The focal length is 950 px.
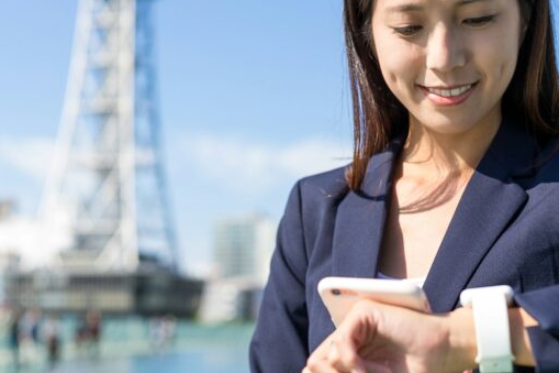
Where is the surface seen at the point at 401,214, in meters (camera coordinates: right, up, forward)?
(0.17, -0.04, 1.34)

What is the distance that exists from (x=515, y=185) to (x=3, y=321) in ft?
68.7

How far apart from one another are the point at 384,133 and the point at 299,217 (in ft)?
0.61

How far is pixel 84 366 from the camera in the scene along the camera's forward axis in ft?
66.9

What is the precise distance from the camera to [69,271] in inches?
2734

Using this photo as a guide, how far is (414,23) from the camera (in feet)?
3.87

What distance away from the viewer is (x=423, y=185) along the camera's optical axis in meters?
1.35

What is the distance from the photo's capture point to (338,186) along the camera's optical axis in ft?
4.63

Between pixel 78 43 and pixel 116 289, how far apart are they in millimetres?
19500

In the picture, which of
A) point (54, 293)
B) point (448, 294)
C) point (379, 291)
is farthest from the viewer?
point (54, 293)

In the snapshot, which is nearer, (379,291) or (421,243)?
(379,291)

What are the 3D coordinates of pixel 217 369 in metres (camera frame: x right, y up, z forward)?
(-1.45, -4.29, 22.71)

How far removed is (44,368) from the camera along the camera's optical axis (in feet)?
60.8

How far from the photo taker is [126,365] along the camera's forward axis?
2260 centimetres

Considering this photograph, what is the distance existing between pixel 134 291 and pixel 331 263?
6821 centimetres

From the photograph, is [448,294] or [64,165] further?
[64,165]

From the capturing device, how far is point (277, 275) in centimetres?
141

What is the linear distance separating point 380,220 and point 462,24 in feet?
0.96

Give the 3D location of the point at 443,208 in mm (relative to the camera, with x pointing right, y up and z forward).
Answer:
(222, -30, 1298)

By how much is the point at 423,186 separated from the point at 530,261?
0.23 meters

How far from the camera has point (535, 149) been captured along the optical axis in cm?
128

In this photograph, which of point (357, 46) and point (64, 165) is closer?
point (357, 46)

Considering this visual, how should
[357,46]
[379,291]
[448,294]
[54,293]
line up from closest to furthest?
[379,291] → [448,294] → [357,46] → [54,293]
